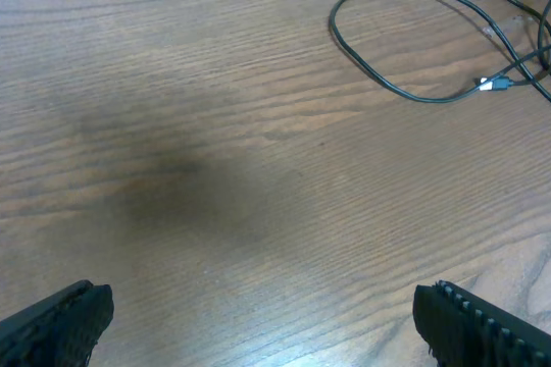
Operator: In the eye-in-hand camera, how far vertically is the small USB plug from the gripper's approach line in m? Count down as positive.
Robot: -0.013
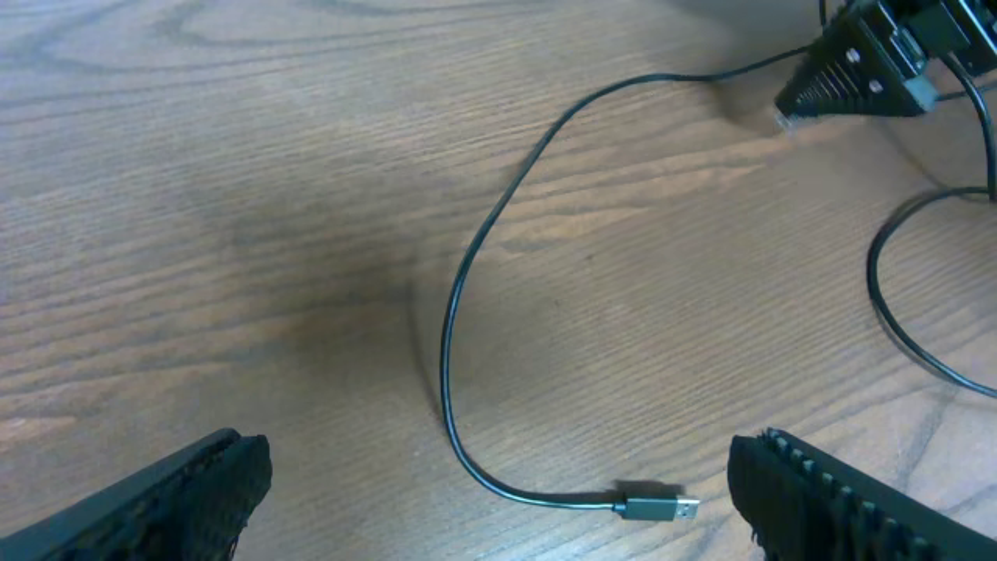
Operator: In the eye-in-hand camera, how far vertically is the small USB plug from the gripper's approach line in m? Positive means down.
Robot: +0.150
